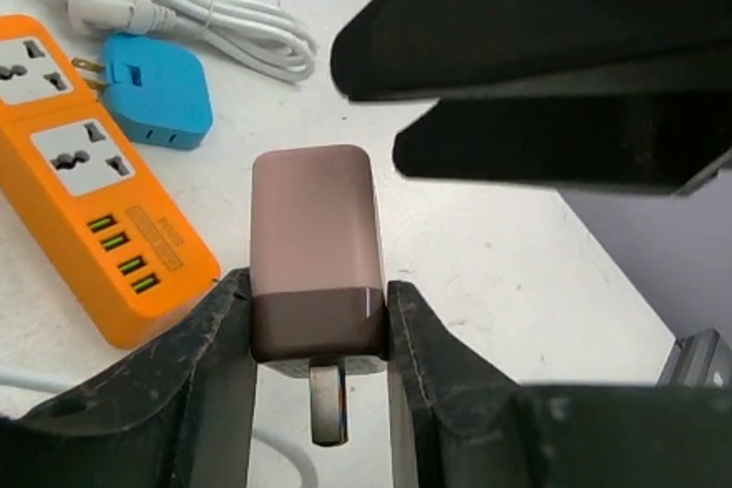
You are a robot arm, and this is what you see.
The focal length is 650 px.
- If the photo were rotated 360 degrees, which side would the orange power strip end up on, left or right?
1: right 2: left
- 2
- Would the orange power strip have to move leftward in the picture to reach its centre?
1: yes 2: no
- 2
